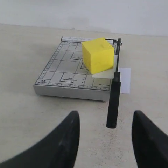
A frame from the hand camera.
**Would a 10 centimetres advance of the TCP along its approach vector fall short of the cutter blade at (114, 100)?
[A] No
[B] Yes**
[B] Yes

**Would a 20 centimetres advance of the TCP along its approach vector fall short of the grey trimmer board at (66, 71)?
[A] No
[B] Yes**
[B] Yes

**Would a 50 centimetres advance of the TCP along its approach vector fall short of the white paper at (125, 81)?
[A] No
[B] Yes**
[A] No

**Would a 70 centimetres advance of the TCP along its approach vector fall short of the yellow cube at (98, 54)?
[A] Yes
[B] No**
[B] No

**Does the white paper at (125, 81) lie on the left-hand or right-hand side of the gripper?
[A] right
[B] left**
[A] right

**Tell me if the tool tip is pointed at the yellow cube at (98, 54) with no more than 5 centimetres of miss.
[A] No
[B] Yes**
[B] Yes

